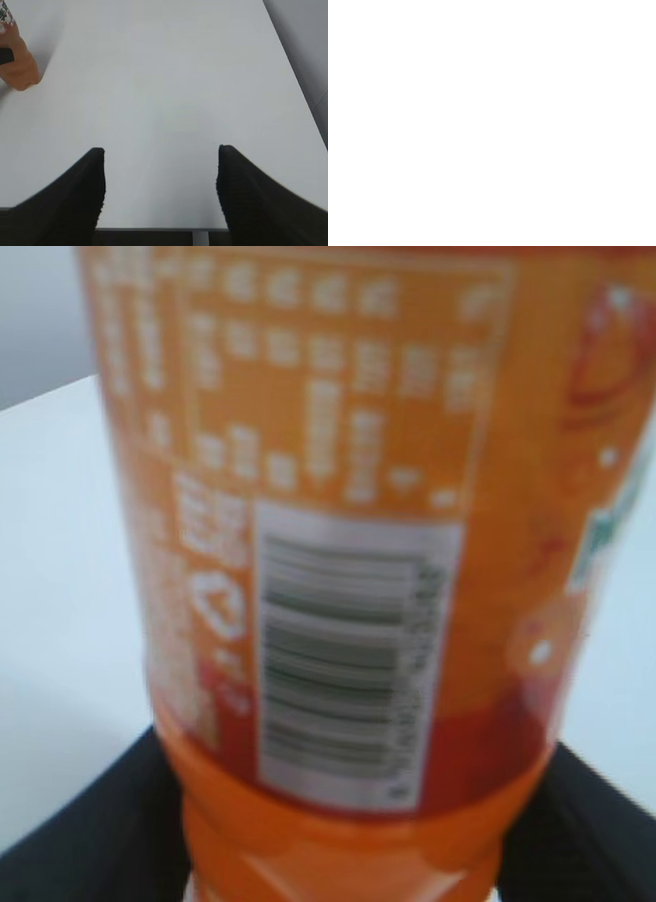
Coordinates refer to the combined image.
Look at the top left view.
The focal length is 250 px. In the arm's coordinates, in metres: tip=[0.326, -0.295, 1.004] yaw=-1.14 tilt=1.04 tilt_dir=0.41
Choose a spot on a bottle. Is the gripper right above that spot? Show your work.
Bottle: pixel (18, 61)
Spot straight below the gripper: (153, 242)
Gap right in the image ≈ -0.221 m
Gap up in the image ≈ 0.260 m
Image right, in the arm's axes = (cos(yaw), sin(yaw)) = (cos(-1.14), sin(-1.14)) = (0.418, -0.909)
Image up, in the arm's axes = (-sin(yaw), cos(yaw)) = (0.909, 0.418)
Move = gap right × image right + gap up × image up = -0.221 × (0.418, -0.909) + 0.260 × (0.909, 0.418) = (0.144, 0.310) m
Goal = tip + move = (0.326, -0.295) + (0.144, 0.310) = (0.470, 0.015) m
Length of the move = √(0.144² + 0.310²) = 0.342 m
Lined up (within 0.02 m)? 0.342 ≥ 0.02, so no
